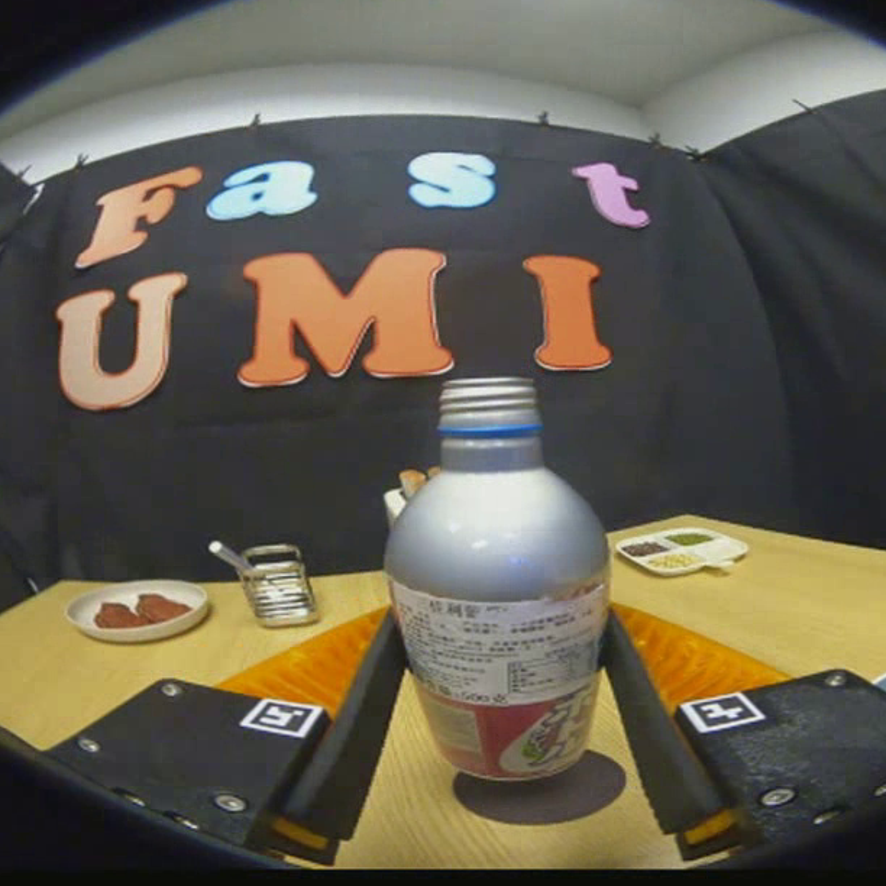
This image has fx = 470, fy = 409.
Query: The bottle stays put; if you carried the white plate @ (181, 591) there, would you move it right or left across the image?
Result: right
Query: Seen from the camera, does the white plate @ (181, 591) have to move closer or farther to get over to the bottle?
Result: closer
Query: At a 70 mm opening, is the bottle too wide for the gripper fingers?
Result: nope
